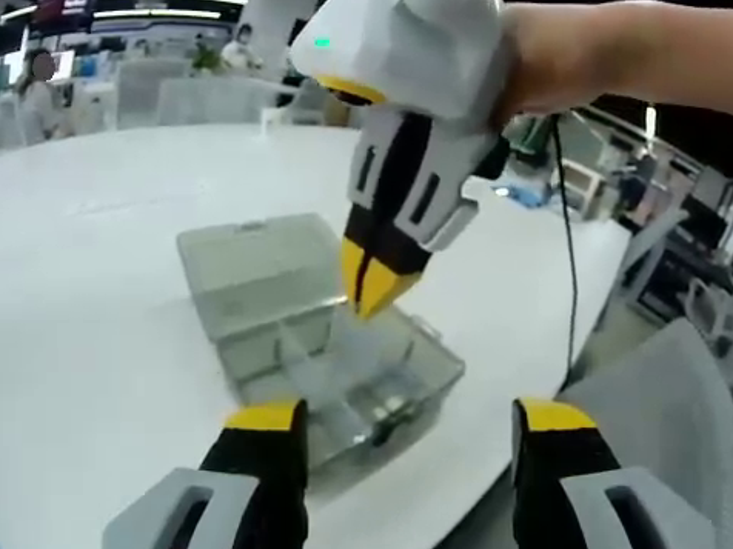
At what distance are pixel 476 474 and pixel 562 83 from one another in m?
0.275

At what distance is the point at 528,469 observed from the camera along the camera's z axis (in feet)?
0.223

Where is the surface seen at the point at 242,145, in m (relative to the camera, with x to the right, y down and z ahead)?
(-0.354, -0.353, 0.817)

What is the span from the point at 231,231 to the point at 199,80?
0.999 m

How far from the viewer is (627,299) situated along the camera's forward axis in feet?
7.286

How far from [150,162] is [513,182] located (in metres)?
1.335

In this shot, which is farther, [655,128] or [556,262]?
[655,128]

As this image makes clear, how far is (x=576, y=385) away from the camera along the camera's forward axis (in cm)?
29.5

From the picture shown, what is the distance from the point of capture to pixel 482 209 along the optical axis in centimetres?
79.0

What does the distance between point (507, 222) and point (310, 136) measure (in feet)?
2.382

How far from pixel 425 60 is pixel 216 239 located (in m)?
0.263

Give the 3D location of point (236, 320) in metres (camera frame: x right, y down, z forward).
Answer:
(-0.108, 0.038, 0.253)

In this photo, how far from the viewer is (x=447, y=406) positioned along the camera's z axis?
274 millimetres

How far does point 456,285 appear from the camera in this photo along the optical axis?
1.481 ft

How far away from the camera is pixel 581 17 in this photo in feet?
0.319

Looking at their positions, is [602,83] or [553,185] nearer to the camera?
[602,83]

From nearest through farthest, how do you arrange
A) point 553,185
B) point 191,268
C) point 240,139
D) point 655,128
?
point 191,268 < point 240,139 < point 553,185 < point 655,128

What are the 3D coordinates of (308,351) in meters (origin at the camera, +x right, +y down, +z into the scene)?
(-0.053, 0.070, 0.289)

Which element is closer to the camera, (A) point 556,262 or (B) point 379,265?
(B) point 379,265

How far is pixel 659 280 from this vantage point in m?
1.951

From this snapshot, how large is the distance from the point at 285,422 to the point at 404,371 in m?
0.221

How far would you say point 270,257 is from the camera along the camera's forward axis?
1.025 feet

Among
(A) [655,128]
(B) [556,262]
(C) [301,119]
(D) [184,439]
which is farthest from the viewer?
(A) [655,128]
